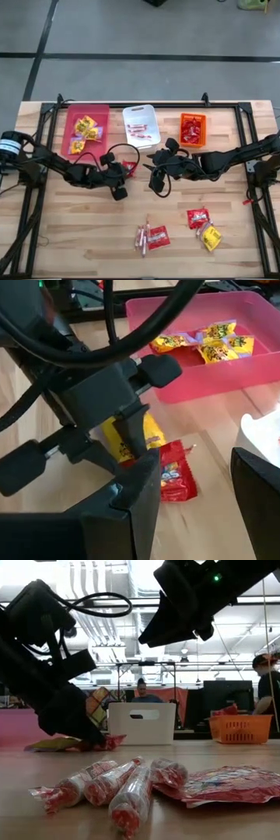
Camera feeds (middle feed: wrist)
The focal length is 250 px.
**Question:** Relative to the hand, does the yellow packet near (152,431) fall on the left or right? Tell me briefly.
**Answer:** Left, I think.

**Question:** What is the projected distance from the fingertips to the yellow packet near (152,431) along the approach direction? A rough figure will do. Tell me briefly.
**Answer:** 19 centimeters ahead.

